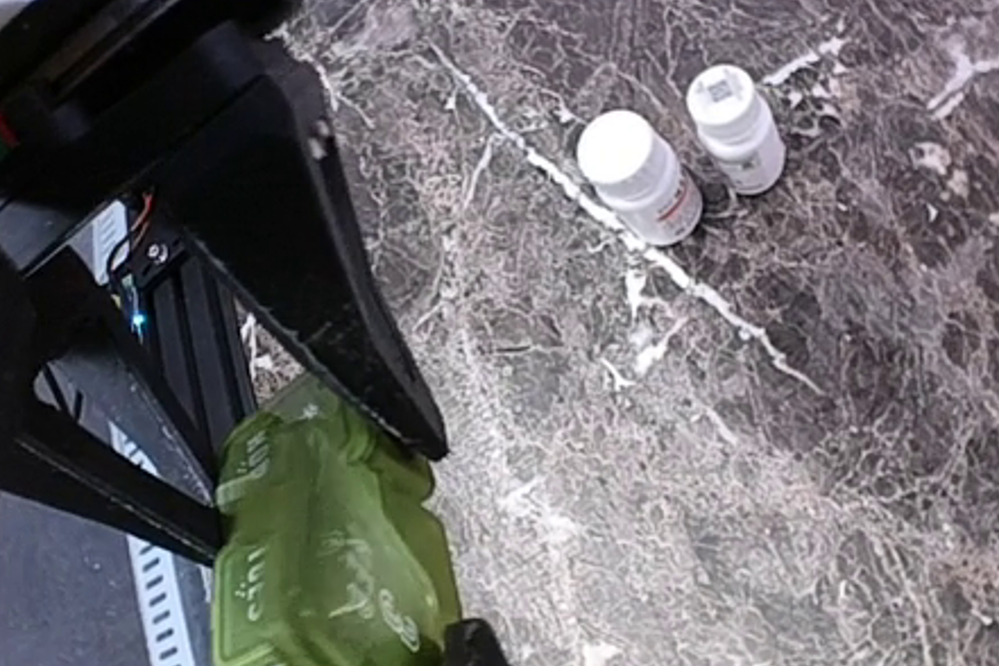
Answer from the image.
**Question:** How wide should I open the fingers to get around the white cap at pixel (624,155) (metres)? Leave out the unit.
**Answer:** 0.029

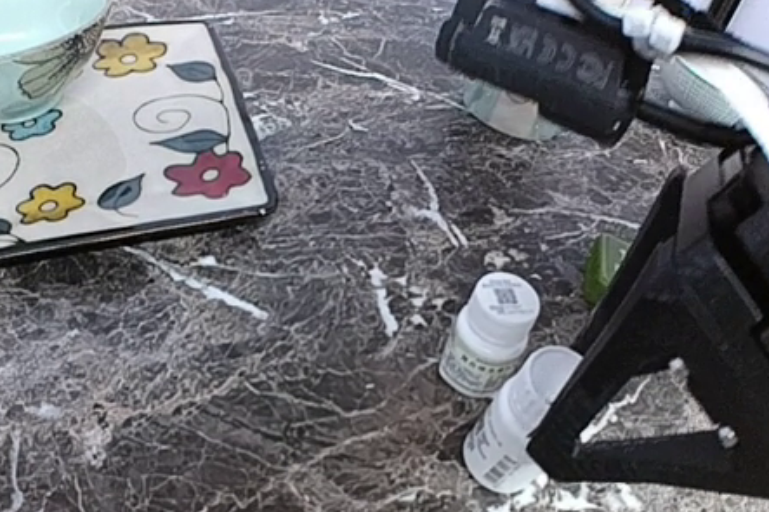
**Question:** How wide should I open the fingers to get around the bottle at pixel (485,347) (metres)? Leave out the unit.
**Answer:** 0.029

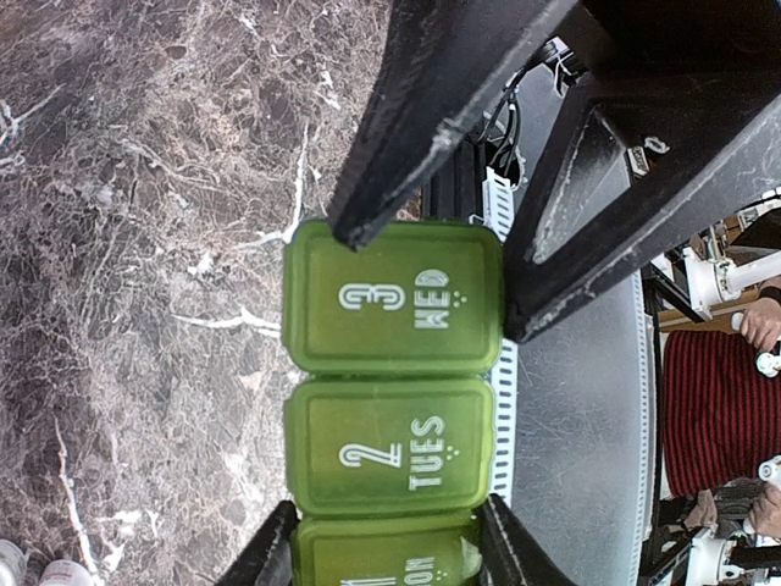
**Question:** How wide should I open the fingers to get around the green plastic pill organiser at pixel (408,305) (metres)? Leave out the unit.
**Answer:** 0.027

